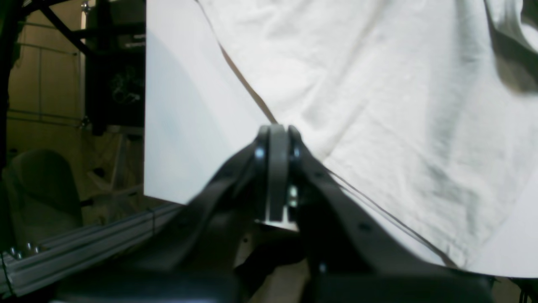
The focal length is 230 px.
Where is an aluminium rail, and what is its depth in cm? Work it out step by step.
Position in the image: (84, 248)
Edges: (83, 227), (94, 263)
Span in pixels = √((94 − 83)² + (263 − 227)²) = 38 px
True span ≈ 7.4 cm
Depth = focal length × true span ÷ span in pixels = 230 × 7.4 ÷ 38 = 44.8 cm
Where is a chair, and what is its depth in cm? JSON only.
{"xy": [42, 190], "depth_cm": 76.1}
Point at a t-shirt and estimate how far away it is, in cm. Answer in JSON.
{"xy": [378, 105], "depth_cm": 17.0}
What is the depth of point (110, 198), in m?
1.153
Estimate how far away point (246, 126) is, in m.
0.217
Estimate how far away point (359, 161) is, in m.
0.179
